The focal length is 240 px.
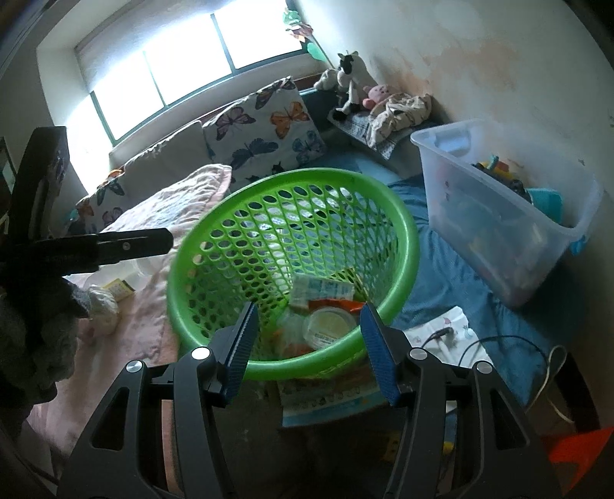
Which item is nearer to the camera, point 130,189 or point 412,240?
point 412,240

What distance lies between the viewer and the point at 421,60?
1.966ft

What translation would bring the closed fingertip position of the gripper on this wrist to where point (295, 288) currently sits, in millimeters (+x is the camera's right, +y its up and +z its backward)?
(-24, -33, -269)

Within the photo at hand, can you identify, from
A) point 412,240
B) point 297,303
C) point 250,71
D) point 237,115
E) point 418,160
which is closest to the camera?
point 412,240

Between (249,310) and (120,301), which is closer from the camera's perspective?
(249,310)

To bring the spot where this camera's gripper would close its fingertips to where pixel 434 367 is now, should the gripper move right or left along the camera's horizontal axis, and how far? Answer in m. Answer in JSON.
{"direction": "right", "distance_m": 0.042}

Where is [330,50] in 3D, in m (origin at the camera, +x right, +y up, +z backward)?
(0.141, 1.299, -1.149)

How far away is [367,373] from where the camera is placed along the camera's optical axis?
0.337m

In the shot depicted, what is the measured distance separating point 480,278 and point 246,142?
1127 mm

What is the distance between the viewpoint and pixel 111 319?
204 mm

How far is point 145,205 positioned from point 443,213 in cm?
78.4

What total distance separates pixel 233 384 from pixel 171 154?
52.20 inches

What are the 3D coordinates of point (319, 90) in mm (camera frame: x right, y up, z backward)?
(58, 887, -1123)

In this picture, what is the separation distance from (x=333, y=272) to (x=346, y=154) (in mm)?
857

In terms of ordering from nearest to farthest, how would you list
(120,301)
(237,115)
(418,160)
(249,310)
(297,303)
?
(249,310), (120,301), (297,303), (418,160), (237,115)

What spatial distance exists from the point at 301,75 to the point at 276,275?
188.4cm

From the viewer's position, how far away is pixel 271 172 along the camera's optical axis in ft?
3.747

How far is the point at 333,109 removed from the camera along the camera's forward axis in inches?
43.89

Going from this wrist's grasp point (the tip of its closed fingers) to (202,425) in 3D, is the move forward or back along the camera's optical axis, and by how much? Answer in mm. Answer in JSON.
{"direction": "back", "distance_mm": 86}

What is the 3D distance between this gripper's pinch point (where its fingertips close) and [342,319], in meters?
0.167

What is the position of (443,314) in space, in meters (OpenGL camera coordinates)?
(0.274, -0.137, -0.411)

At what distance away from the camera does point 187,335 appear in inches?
6.91

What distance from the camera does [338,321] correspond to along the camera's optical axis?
288mm

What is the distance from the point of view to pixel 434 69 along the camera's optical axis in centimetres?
57.5

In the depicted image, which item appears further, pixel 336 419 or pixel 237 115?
pixel 237 115

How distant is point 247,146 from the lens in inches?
42.79

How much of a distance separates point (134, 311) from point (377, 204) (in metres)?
0.327
